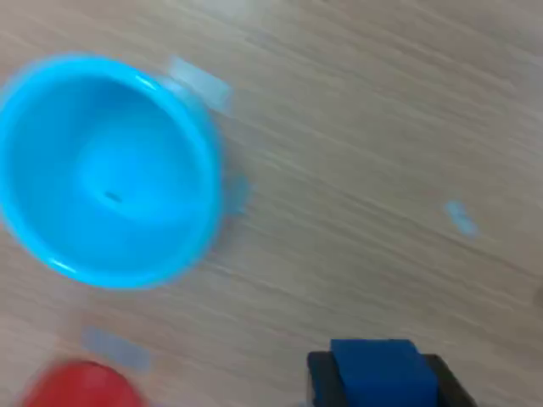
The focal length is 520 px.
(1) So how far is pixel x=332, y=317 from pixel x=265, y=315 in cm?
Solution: 4.1
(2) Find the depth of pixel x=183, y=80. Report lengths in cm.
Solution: 27.9
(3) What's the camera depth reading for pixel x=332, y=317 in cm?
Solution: 31.7
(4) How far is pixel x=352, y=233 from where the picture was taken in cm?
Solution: 30.0
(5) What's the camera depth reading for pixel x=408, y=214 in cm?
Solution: 29.4
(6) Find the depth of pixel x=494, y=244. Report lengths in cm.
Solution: 29.6
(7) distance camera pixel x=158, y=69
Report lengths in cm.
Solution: 27.8
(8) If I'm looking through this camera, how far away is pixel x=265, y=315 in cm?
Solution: 32.0
